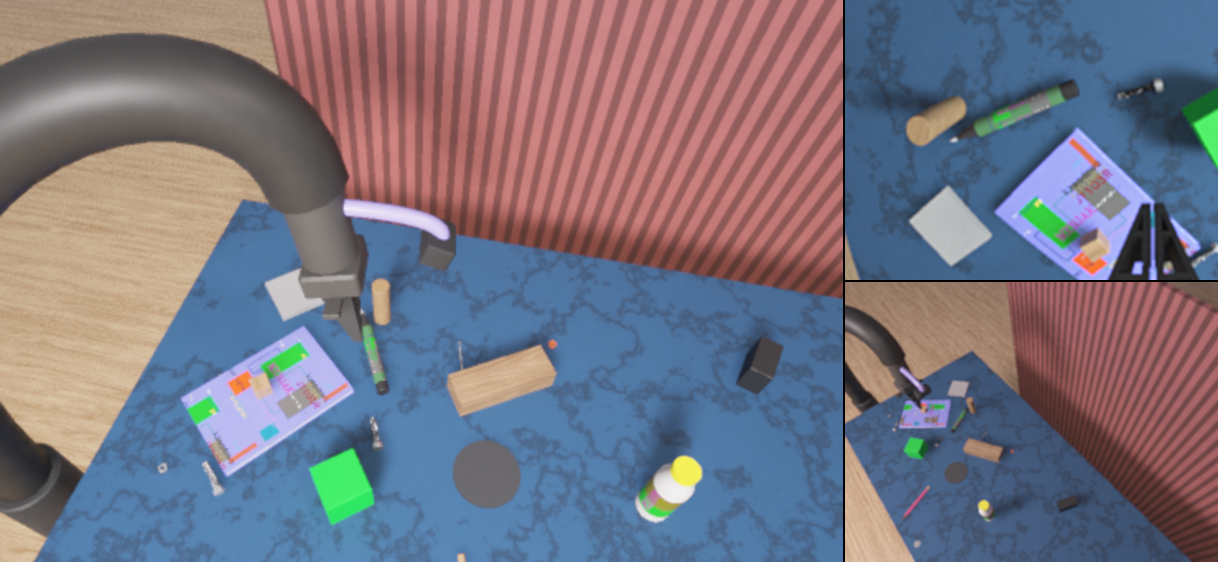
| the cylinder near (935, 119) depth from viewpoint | 327 millimetres |
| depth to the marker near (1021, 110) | 361 millimetres |
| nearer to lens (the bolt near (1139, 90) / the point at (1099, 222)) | the bolt near (1139, 90) |
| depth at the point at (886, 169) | 441 millimetres |
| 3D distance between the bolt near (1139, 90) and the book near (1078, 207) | 142 millimetres |
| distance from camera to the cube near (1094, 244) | 375 millimetres |
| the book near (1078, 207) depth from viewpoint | 391 millimetres |
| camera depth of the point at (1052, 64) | 359 millimetres |
